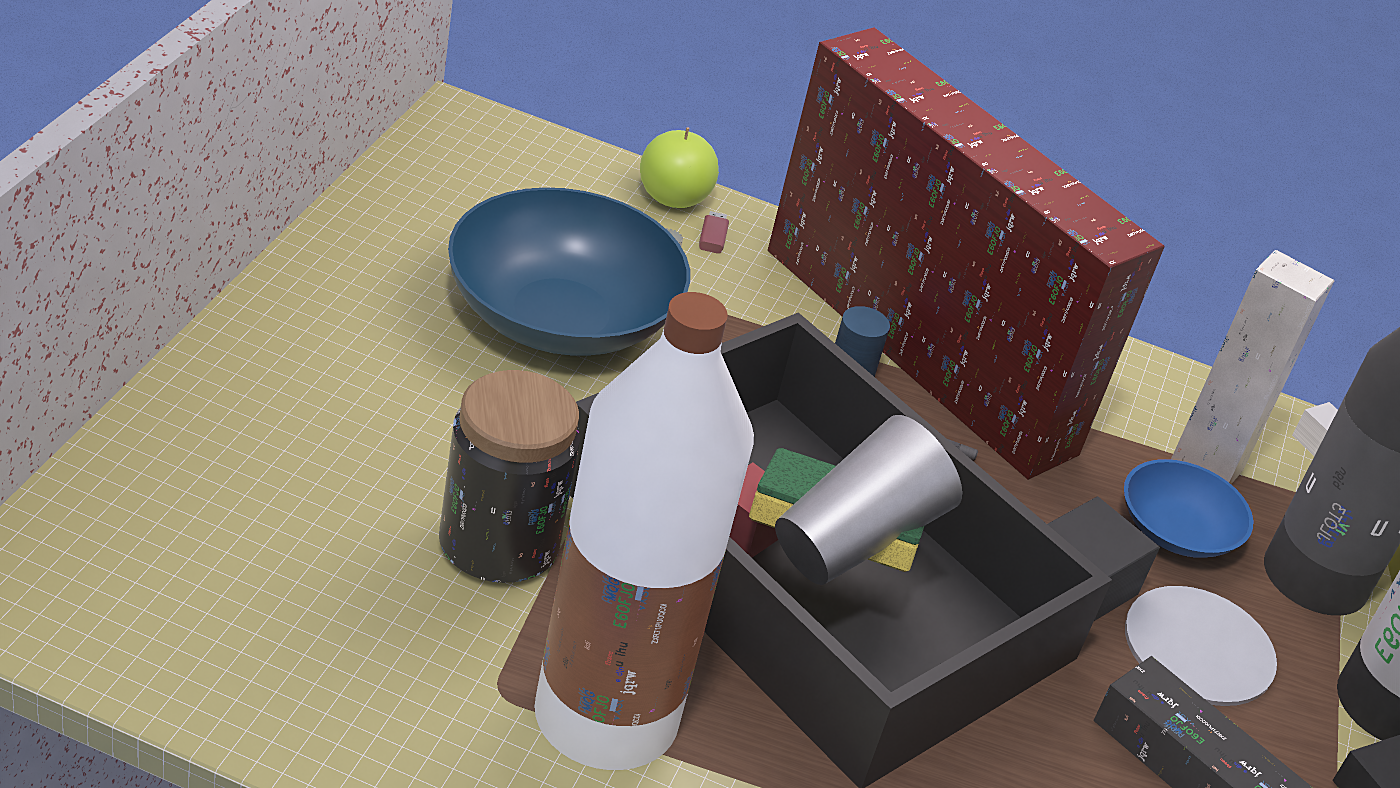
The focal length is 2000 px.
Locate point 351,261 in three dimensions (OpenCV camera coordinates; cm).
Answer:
(-25.9, -9.9, 148.8)

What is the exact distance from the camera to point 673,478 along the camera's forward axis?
1021 millimetres

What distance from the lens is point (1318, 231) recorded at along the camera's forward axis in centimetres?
318.6

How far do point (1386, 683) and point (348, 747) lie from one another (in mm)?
654

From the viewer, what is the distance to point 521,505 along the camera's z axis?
1.218 m

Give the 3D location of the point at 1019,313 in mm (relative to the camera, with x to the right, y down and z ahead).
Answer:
(222, -56, 1391)

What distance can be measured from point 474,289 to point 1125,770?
1.878 feet

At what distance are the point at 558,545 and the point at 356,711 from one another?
0.583 feet

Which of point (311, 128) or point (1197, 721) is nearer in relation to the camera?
point (1197, 721)

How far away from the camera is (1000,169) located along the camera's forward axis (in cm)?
137.8

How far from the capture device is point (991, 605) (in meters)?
1.328

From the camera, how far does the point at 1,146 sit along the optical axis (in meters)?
2.743

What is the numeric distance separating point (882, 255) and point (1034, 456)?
0.190m

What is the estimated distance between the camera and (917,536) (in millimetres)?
1239

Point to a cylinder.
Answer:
(863,336)

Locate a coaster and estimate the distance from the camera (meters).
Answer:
(1203,643), 1.335 meters

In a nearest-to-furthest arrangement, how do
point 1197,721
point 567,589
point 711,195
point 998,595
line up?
point 567,589, point 1197,721, point 998,595, point 711,195

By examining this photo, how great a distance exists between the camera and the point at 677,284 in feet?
4.846

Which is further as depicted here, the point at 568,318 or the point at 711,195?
the point at 711,195
